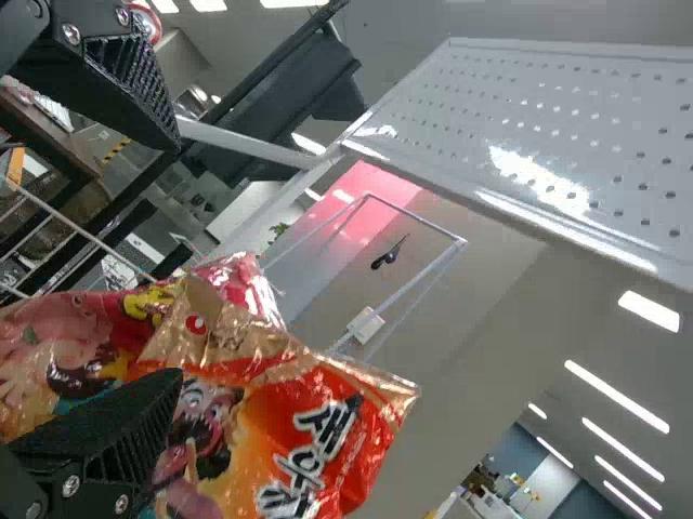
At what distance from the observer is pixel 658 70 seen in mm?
315

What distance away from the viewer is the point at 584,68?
0.357 meters

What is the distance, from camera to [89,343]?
29.2 centimetres

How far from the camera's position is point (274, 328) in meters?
0.266

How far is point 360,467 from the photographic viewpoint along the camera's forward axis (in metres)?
0.226

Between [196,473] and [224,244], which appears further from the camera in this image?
[224,244]

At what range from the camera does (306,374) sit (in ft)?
0.785

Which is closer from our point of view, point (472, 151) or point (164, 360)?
point (164, 360)

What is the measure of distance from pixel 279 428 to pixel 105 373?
0.450 feet

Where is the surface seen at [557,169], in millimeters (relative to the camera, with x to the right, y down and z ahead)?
(148, -64, 306)

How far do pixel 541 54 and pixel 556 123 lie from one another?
0.109 meters

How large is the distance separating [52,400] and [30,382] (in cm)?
1.8

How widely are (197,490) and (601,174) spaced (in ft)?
0.990

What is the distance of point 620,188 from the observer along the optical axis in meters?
0.272

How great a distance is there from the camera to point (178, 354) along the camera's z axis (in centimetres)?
25.0

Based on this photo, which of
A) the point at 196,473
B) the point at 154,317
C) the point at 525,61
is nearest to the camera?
the point at 196,473

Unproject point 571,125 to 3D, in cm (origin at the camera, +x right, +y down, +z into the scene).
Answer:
(16.8, -10.1, 32.4)

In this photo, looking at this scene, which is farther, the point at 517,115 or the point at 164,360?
the point at 517,115

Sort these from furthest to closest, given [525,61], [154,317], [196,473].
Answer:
[525,61] → [154,317] → [196,473]

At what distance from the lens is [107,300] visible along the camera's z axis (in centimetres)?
29.2

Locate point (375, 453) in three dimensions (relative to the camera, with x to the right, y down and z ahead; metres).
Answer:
(0.013, 0.109, 0.235)

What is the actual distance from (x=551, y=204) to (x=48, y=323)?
35.6cm

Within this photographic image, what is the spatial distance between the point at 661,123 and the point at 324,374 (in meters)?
0.277
